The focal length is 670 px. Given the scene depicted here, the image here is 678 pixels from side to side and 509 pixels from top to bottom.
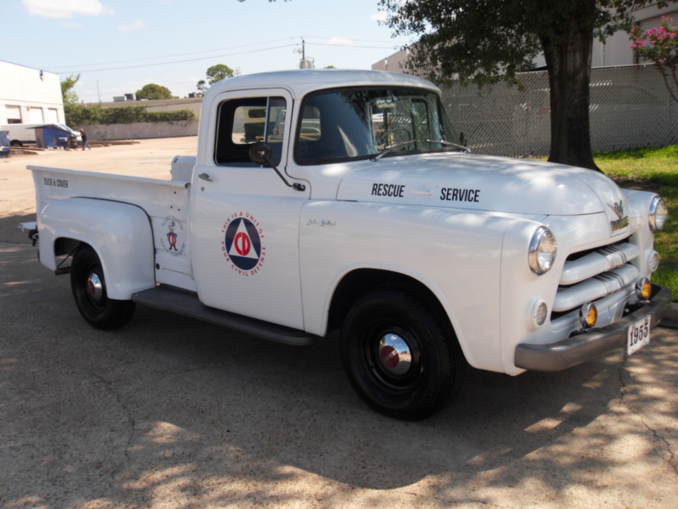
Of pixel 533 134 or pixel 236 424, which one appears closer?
pixel 236 424

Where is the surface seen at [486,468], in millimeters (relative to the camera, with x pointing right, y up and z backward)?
(750, -1086, -3404)

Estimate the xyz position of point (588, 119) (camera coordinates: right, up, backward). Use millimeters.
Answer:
(3402, 1844, -9141)

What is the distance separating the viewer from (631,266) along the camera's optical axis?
4113 mm

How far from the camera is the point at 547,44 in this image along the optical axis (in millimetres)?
8664

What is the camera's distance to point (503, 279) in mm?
3279

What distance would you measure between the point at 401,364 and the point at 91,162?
26058mm

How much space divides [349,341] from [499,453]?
1.06m

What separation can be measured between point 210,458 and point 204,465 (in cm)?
7

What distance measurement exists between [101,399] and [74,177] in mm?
2322

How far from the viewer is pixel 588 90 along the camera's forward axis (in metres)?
9.13

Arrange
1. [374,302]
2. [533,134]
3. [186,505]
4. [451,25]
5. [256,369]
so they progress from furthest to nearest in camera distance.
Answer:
[533,134], [451,25], [256,369], [374,302], [186,505]

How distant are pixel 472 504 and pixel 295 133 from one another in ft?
7.99

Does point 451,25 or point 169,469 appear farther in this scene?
point 451,25

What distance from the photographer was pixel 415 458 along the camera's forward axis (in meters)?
3.52

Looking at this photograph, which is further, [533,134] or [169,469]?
[533,134]

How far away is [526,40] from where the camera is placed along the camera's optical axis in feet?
29.8

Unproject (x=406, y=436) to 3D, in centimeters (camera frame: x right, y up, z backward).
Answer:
(38, -102, -377)

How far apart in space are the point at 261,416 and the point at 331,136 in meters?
1.81

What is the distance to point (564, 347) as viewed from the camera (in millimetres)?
3346

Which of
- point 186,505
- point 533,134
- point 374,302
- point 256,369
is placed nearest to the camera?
point 186,505

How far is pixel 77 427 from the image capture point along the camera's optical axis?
4.00 metres

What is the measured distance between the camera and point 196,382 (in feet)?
15.3
